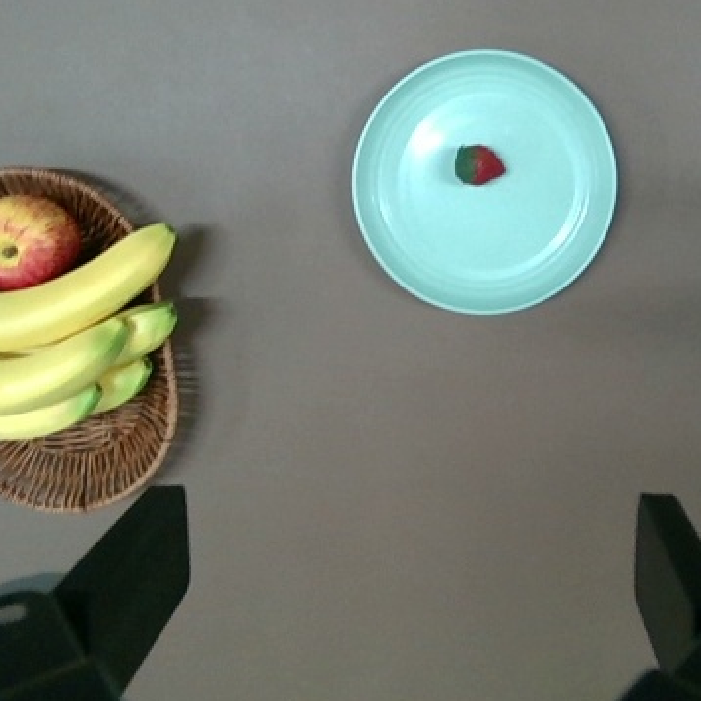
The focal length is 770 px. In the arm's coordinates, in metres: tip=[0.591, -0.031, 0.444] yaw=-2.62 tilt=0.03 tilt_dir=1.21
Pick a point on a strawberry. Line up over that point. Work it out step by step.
Strawberry: pixel (479, 166)
Where the gripper would land: (462, 267)
Gap right in the image ≈ 0.014 m
Gap up in the image ≈ 0.078 m
Image right, in the arm's axes = (cos(yaw), sin(yaw)) = (cos(-2.62), sin(-2.62)) = (-0.867, -0.498)
Image up, in the arm's axes = (-sin(yaw), cos(yaw)) = (0.498, -0.867)
Move = gap right × image right + gap up × image up = 0.014 × (-0.867, -0.498) + 0.078 × (0.498, -0.867) = (0.027, -0.075) m
Target = tip + move = (0.591, -0.031) + (0.027, -0.075) = (0.618, -0.106) m
Distance to move = √(0.027² + (-0.075)²) = 0.080 m
Lined up before moving (within 0.02 m)? 0.080 ≥ 0.02, so no
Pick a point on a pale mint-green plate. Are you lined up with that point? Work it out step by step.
Pale mint-green plate: pixel (491, 249)
Where the gripper would land: (462, 267)
Gap right in the image ≈ 0.022 m
Gap up in the image ≈ 0.015 m
Image right, in the arm's axes = (cos(yaw), sin(yaw)) = (cos(-2.62), sin(-2.62)) = (-0.867, -0.498)
Image up, in the arm's axes = (-sin(yaw), cos(yaw)) = (0.498, -0.867)
Move = gap right × image right + gap up × image up = 0.022 × (-0.867, -0.498) + 0.015 × (0.498, -0.867) = (-0.012, -0.024) m
Target = tip + move = (0.591, -0.031) + (-0.012, -0.024) = (0.579, -0.055) m
Distance to move = √((-0.012)² + (-0.024)²) = 0.027 m
Lined up (within 0.02 m)? 0.027 ≥ 0.02, so no
